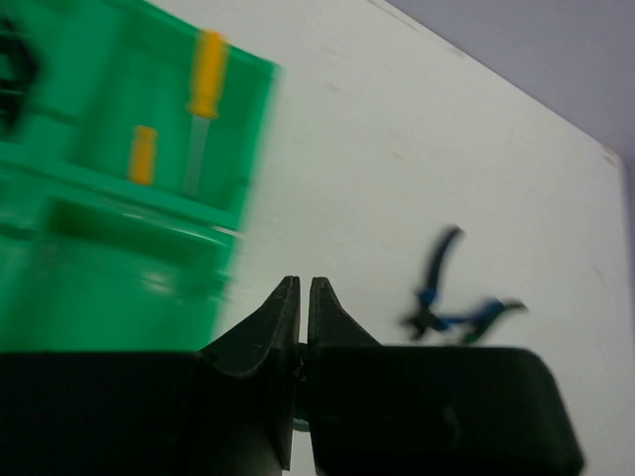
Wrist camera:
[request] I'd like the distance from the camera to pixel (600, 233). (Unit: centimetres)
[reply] 67.1 centimetres
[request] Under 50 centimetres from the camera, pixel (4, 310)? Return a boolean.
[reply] True
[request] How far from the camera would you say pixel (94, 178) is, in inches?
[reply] 8.6 inches
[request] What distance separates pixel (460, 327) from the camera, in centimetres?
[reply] 45.6 centimetres
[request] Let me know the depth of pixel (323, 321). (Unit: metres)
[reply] 0.097 metres
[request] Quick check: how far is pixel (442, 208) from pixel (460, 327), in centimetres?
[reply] 14.5 centimetres
